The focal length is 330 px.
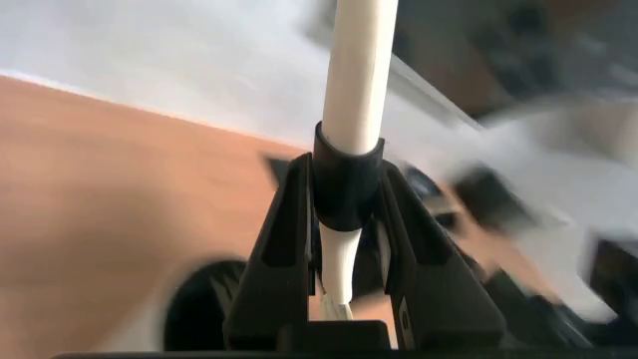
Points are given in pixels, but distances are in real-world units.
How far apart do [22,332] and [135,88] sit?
444mm

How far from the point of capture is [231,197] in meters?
0.67

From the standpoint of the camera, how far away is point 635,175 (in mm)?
1185

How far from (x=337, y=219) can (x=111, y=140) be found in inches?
22.38

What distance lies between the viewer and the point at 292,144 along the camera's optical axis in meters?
1.00

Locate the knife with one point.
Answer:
(361, 60)

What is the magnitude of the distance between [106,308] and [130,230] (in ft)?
0.38

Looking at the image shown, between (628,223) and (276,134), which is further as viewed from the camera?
(628,223)

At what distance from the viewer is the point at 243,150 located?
80.1 centimetres

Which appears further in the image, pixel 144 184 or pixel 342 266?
pixel 144 184

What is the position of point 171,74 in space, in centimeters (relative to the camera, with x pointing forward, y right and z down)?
(62.4, -28.7, -21.0)

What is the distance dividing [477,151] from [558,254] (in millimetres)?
698

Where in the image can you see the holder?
(203, 298)

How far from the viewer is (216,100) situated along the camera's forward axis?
73.2 cm

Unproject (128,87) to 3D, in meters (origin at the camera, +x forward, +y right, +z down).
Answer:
(0.605, -0.362, -0.180)

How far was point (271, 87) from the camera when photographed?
0.77 meters

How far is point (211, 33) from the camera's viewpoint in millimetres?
589

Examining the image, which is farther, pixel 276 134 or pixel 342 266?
pixel 276 134

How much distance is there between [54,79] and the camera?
53.5cm
